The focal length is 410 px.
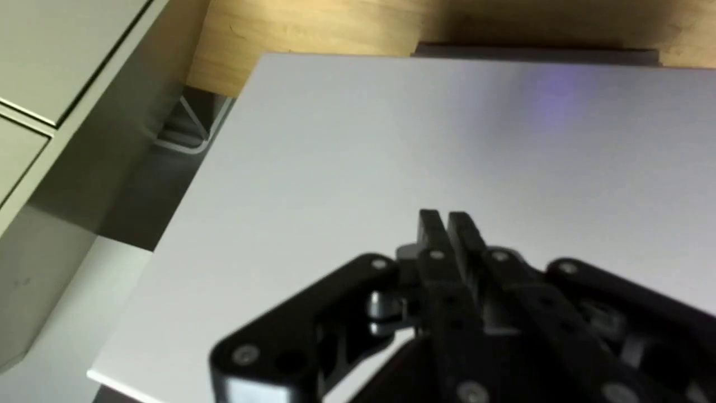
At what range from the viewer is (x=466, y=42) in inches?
30.35

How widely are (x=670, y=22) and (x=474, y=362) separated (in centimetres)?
77.9

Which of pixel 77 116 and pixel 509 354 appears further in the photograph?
pixel 77 116

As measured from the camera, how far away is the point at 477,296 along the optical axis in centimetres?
13.1

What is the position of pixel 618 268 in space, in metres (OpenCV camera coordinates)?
(0.133, 0.034, 0.213)

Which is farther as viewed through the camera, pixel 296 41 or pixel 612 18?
pixel 296 41

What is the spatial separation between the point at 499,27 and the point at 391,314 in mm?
731

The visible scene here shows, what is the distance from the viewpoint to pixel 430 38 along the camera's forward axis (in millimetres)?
789

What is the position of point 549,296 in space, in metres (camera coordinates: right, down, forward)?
(0.046, 0.023, 0.100)

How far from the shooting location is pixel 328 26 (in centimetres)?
84.1

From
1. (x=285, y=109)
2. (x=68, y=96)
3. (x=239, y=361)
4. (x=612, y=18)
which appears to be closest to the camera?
(x=239, y=361)

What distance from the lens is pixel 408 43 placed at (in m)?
0.812

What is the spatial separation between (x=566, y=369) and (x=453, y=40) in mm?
789

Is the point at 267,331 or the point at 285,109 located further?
the point at 285,109

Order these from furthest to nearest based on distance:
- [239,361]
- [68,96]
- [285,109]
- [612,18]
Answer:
[612,18] > [68,96] > [285,109] > [239,361]

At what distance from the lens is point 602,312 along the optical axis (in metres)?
0.109

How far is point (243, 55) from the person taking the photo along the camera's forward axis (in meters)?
0.988

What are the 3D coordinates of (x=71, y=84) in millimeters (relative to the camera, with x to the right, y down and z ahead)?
(-314, -129, 446)

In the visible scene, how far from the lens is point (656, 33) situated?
2.126ft

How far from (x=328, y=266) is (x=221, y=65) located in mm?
948

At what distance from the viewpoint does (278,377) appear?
85 mm

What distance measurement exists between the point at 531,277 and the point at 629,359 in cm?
2.9

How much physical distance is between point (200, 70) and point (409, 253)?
3.636ft
